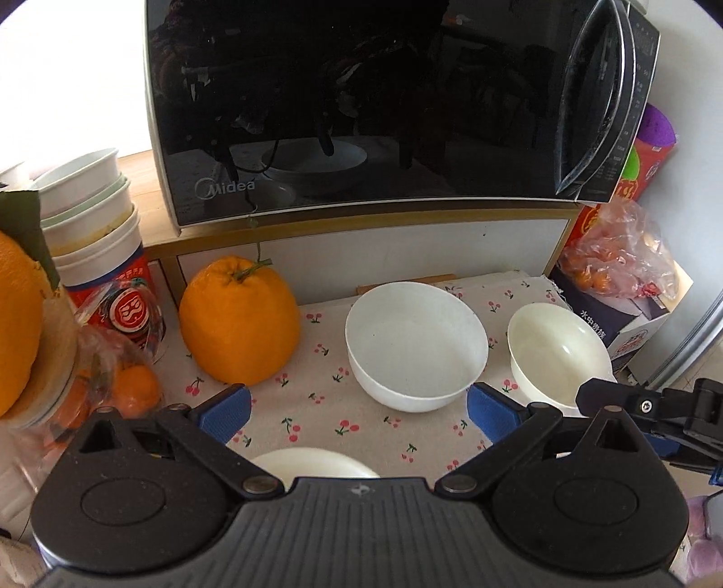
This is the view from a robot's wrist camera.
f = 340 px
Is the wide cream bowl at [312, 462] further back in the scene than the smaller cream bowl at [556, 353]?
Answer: No
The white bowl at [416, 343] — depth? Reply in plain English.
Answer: It's 0.279 metres away.
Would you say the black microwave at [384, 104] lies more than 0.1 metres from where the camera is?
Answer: Yes
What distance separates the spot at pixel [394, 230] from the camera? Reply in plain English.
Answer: It's roughly 0.319 metres from the lens.
